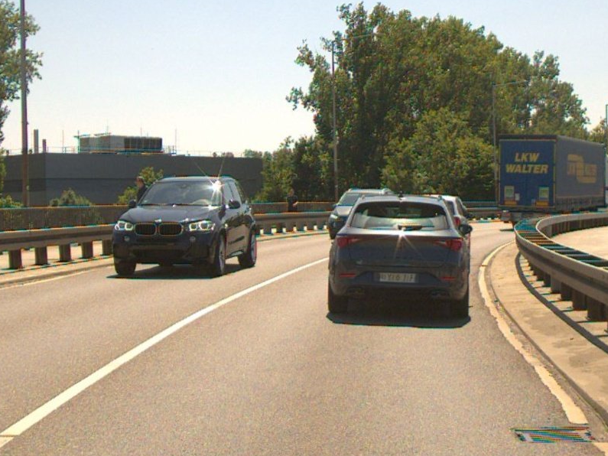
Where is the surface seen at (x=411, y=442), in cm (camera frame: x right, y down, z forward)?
(65, 123, 754)

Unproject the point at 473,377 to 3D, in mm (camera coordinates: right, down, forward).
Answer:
(1429, 1199, 10455)

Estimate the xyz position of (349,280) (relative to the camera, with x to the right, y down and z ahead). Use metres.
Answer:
(0.53, 0.56, 14.13)

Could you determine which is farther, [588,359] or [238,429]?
[588,359]

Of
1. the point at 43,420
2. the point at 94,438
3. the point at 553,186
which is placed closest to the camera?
the point at 94,438

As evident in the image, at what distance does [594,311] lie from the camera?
13.5 metres

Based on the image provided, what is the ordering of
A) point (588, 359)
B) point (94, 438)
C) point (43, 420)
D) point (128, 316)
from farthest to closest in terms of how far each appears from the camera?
point (128, 316) → point (588, 359) → point (43, 420) → point (94, 438)

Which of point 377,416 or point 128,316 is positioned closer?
point 377,416

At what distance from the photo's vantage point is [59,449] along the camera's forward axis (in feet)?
23.5

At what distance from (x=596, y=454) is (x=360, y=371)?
3.39 metres

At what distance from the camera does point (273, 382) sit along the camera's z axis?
383 inches

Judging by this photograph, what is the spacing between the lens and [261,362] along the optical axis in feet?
36.2

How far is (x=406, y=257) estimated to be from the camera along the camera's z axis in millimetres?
14016

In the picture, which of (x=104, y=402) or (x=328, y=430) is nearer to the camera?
(x=328, y=430)

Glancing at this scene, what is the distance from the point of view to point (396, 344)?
494 inches

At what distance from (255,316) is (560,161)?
41.7 m

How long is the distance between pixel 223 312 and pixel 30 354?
15.0 ft

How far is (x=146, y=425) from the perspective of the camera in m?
7.91

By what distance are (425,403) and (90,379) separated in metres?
2.66

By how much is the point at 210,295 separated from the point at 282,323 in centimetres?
414

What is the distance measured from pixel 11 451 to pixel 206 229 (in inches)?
597

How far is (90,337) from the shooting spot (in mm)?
12582

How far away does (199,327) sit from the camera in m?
13.6
